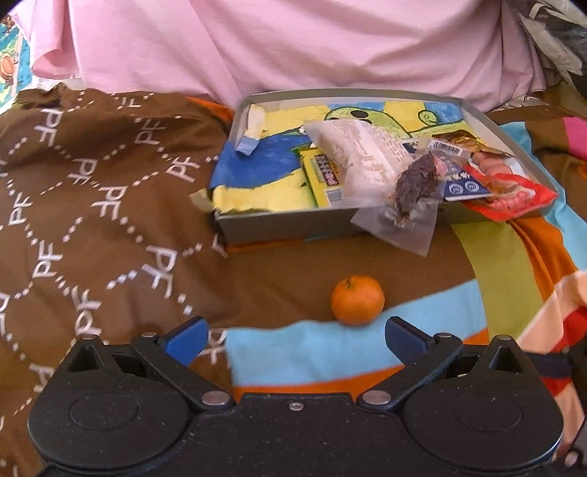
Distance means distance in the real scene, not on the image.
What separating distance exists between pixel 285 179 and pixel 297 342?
16.5 cm

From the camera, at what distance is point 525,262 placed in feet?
0.627

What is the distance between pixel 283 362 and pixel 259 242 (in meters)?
0.108

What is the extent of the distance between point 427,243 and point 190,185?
18.6 cm

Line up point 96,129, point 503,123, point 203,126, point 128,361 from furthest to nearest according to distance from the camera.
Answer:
1. point 503,123
2. point 203,126
3. point 96,129
4. point 128,361

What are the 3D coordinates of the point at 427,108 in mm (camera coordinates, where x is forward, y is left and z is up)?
(351, -205, 228)

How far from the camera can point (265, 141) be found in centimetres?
32.0

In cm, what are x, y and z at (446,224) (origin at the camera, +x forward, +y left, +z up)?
(21.7, -13.2, 2.6)

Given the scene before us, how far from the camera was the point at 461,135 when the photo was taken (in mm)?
269

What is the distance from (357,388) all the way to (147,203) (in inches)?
7.77

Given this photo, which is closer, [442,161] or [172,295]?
[172,295]

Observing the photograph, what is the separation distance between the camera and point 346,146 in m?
0.215

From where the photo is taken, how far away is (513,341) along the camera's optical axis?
7.8 cm

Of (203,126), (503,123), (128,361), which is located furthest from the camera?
(503,123)

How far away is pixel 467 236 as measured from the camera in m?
0.209

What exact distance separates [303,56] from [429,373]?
39.6 cm

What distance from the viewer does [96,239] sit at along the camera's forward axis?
0.161 metres

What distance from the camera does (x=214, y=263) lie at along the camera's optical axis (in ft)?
0.696

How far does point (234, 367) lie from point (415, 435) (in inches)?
5.56

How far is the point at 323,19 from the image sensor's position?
287 mm

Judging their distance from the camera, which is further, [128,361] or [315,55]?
[315,55]

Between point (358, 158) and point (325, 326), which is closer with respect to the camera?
point (325, 326)

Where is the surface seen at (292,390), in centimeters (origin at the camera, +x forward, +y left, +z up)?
(15.6, 0.2, -8.5)
